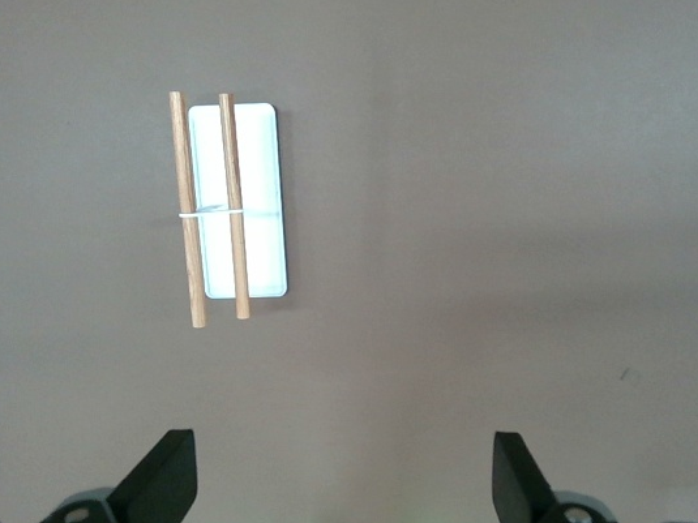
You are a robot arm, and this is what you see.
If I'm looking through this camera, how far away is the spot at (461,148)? 624 mm
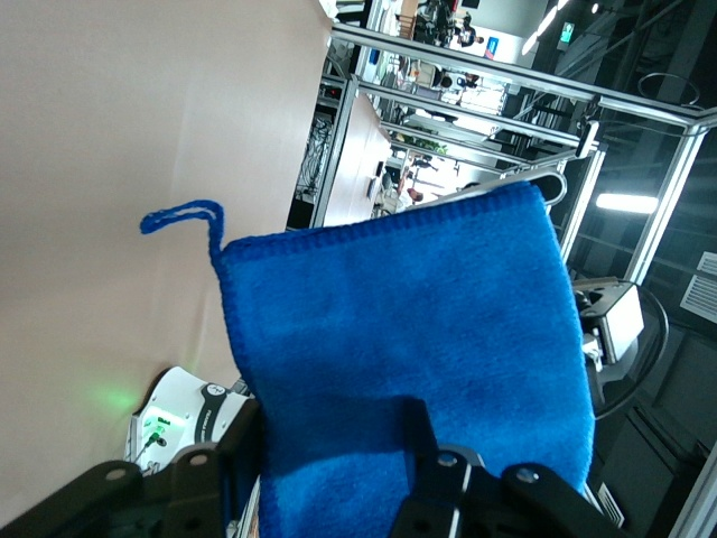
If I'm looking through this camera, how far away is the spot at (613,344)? 311 mm
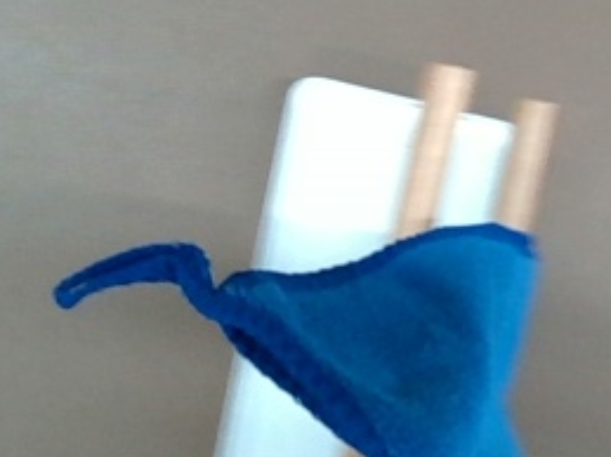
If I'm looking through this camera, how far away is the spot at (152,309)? 414 mm
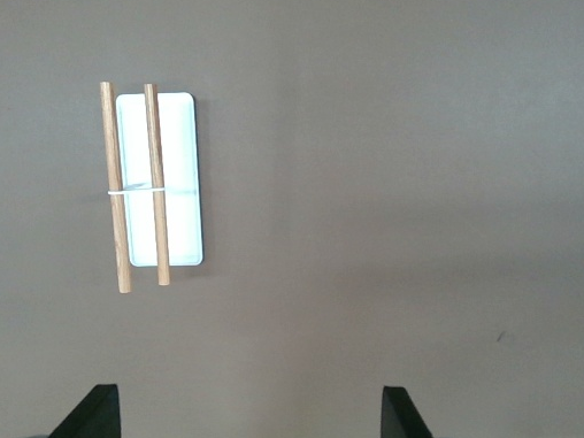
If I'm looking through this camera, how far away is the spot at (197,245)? 638 mm
